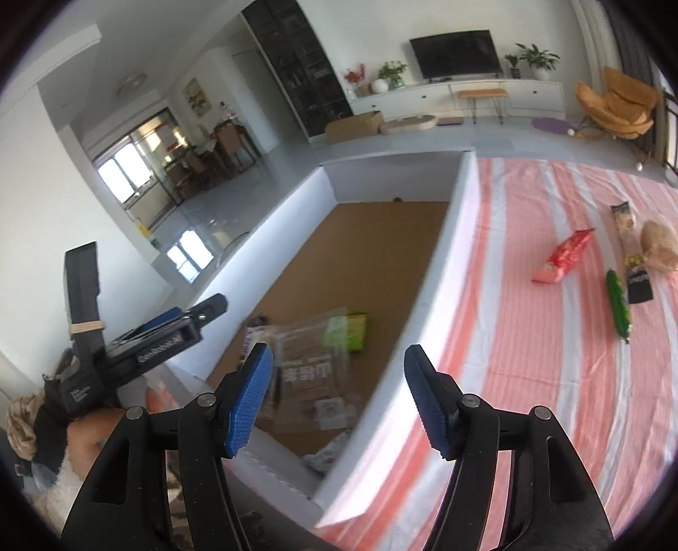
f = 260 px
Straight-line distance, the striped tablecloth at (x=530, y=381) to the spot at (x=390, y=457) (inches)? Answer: Roughly 5.8in
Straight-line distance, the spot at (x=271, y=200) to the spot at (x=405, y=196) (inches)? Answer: Roughly 80.7in
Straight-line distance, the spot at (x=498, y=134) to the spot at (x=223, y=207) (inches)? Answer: Roughly 114.2in
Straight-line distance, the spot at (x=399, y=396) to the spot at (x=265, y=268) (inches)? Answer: Roughly 12.1in
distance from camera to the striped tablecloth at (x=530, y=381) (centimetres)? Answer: Roughly 17.9cm
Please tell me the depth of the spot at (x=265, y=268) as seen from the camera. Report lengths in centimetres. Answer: Roughly 40.5cm
